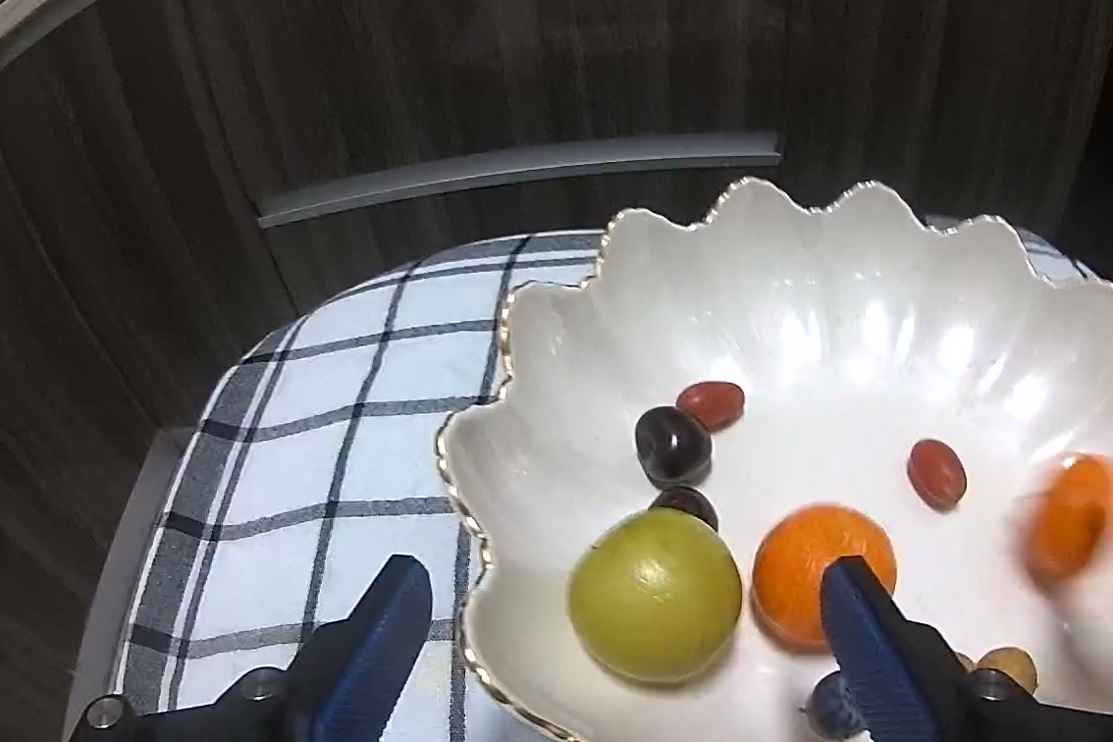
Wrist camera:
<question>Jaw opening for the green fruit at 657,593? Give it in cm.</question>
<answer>The width of the green fruit at 657,593 is 4.8 centimetres.</answer>
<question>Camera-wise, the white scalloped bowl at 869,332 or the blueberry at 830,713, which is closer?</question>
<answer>Between the white scalloped bowl at 869,332 and the blueberry at 830,713, the one that comes first in depth is the blueberry.</answer>
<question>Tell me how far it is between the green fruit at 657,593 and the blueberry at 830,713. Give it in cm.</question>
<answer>The blueberry at 830,713 lies at a distance from the green fruit at 657,593 of about 6.6 centimetres.</answer>
